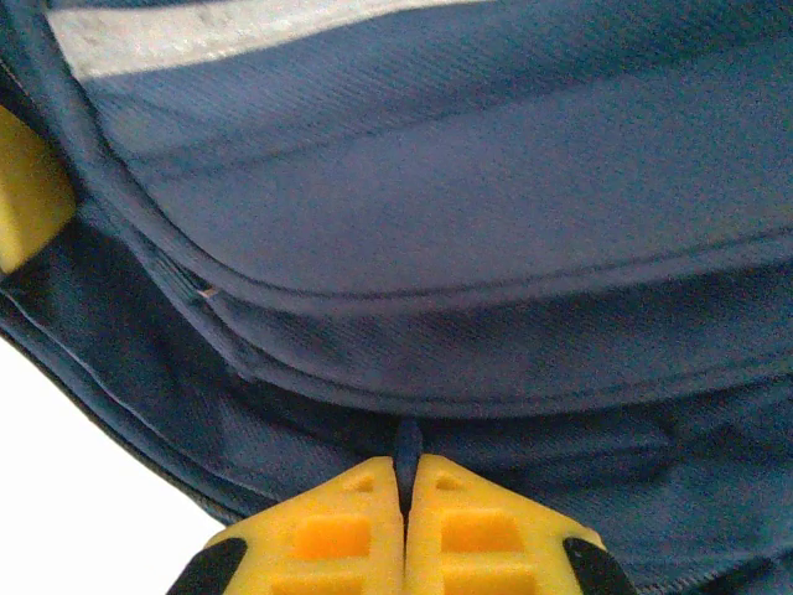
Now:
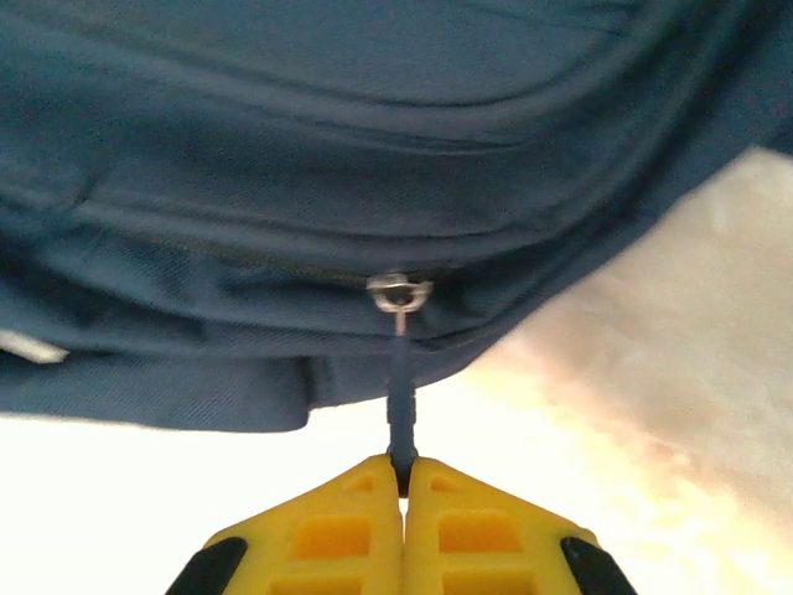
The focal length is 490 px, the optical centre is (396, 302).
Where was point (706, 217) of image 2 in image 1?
out of view
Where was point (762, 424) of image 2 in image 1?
out of view
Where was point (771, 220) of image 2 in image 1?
out of view
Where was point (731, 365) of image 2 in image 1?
out of view
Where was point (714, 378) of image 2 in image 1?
out of view
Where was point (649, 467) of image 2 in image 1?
out of view
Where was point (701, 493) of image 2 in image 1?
out of view
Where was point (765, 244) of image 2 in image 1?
out of view
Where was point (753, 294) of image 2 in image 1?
out of view
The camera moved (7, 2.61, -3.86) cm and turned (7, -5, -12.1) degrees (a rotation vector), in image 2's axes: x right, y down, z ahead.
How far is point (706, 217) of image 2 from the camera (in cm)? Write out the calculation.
Match in image 1: out of view, so can't triangulate
Depth by eye ~ 16.5 cm
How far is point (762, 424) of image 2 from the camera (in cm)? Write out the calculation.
Match in image 1: out of view, so can't triangulate
Depth by eye ~ 16.4 cm
